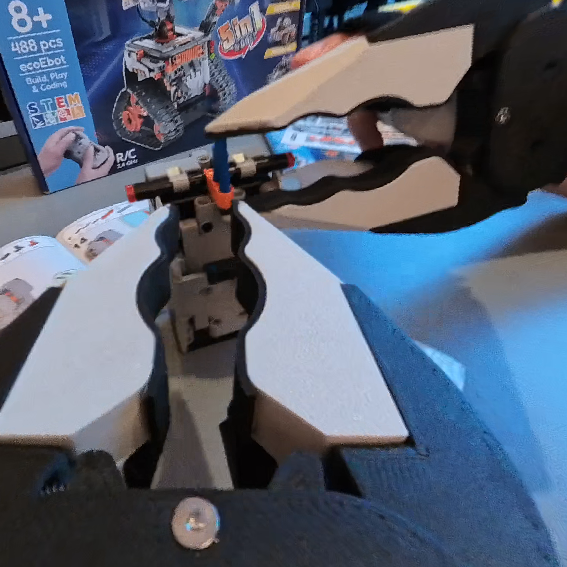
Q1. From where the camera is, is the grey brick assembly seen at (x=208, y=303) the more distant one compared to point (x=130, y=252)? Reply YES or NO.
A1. YES

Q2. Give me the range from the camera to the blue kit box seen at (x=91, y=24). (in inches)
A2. Around 11.5 inches

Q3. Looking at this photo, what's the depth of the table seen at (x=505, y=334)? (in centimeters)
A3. Around 26.7 centimeters

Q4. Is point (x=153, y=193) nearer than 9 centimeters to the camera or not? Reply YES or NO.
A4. NO

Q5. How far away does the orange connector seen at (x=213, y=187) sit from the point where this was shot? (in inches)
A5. Around 6.4 inches

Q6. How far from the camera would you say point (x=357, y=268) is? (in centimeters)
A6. Around 30.3 centimeters

